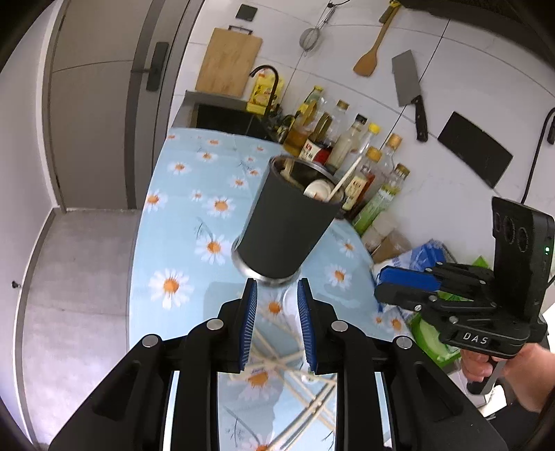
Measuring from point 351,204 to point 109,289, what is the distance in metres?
1.296

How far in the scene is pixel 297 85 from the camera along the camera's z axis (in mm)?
919

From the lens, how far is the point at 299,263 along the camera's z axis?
1.043 feet

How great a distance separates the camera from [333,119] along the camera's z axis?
22.55 inches

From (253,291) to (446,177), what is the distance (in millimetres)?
470

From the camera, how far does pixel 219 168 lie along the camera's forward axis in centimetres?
50.3

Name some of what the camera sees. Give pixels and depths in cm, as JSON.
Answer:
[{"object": "table", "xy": [167, 215], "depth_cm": 34.0}, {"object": "white spoon", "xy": [317, 189], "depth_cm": 29.8}]

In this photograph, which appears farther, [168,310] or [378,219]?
[378,219]

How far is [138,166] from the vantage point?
110.0 cm

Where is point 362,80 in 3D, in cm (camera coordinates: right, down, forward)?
(27.8, -50.4, 54.2)

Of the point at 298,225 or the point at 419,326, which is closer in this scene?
the point at 298,225

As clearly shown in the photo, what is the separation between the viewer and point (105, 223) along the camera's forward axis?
1177 millimetres

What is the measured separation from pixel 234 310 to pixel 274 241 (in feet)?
0.587

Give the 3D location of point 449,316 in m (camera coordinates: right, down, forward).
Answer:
(0.119, 0.059, 0.106)

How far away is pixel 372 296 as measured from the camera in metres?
0.383

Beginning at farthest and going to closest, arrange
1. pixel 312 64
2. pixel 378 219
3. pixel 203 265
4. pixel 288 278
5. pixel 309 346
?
pixel 312 64 > pixel 378 219 > pixel 288 278 > pixel 203 265 > pixel 309 346

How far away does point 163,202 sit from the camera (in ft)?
1.169

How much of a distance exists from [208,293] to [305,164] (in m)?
0.228
